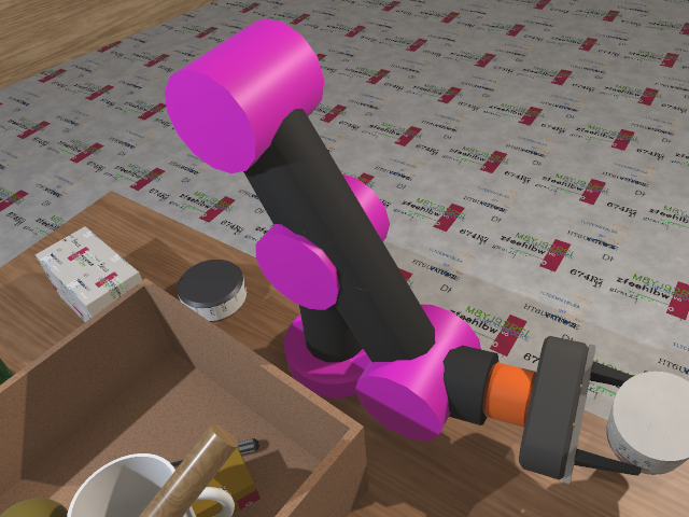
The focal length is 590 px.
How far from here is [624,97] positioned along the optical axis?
233.3 cm

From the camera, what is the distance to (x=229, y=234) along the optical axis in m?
1.898

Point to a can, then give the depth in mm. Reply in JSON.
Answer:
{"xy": [212, 289], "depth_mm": 742}

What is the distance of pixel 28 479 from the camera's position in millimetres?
609

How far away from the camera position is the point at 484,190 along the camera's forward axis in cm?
197.5

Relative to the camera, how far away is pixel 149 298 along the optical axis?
64.9cm

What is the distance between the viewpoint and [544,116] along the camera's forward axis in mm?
2271

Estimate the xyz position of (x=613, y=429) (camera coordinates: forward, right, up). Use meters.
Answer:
(0.472, 0.215, -0.137)

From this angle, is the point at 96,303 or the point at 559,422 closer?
the point at 559,422

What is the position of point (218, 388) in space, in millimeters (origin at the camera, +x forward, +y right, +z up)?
(674, -145, -149)

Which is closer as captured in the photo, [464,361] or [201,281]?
[464,361]

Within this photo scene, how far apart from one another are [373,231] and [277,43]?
17.7 cm

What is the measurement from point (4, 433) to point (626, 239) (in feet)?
5.544

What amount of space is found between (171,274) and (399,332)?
0.406 m

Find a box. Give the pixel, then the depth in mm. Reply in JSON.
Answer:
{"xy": [87, 273], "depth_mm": 713}

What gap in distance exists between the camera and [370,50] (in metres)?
2.771

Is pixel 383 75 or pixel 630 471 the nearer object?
pixel 630 471

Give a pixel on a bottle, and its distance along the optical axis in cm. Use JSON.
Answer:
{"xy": [650, 422], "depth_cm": 44.2}

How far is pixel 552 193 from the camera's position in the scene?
194.1 centimetres

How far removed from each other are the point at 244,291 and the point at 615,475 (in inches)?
18.44
